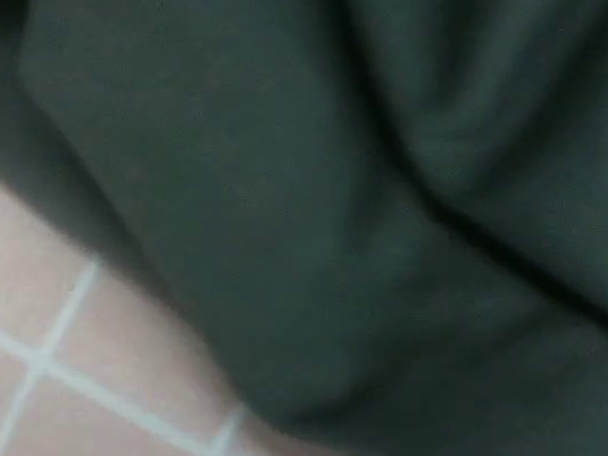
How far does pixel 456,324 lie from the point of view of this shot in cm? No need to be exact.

21 cm

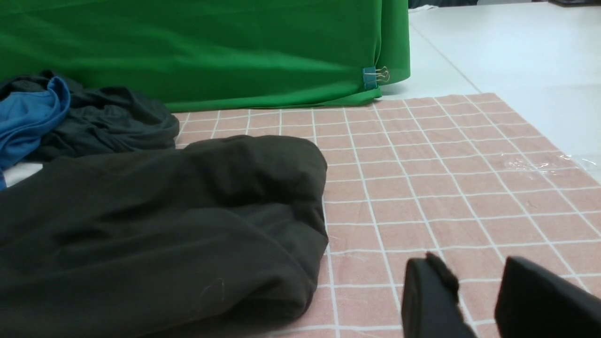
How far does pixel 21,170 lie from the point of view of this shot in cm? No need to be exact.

46 cm

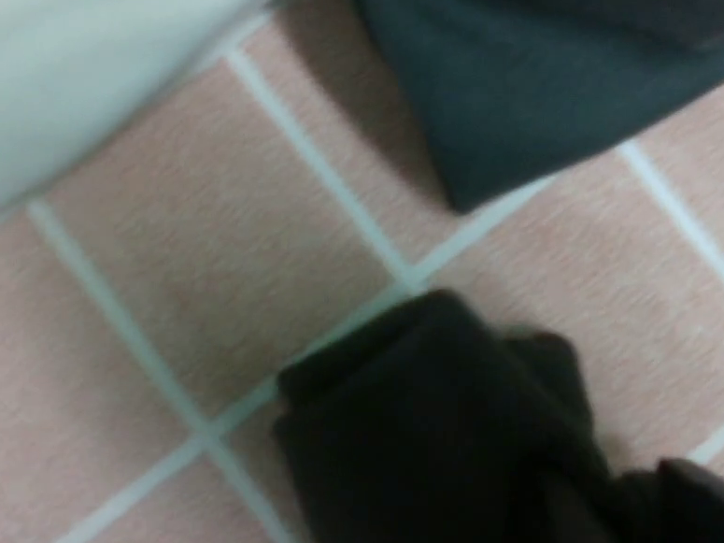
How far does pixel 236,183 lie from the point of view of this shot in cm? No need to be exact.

13 cm

